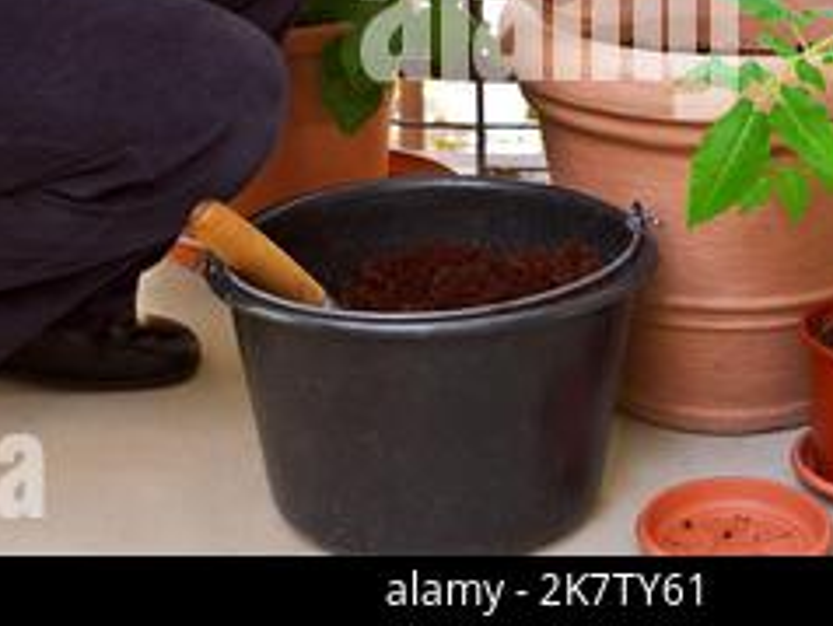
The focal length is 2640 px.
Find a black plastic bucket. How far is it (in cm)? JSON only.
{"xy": [442, 372], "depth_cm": 188.4}
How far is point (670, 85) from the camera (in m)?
2.06
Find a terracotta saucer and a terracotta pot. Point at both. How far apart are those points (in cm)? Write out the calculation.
Terracotta saucer: at (733, 522), depth ≈ 200.2 cm
Terracotta pot: at (649, 155), depth ≈ 210.2 cm
Gap across the image ≈ 28.2 cm
Depth gap = 210.2 - 200.2 = 10.0 cm
Straight-line distance = sqrt(gap across the image^2 + depth gap^2) = sqrt(28.2^2 + 10.0^2) = 29.9 cm
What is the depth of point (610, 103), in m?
2.09
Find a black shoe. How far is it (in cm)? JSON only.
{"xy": [110, 354], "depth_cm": 223.2}
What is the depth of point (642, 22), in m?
2.30
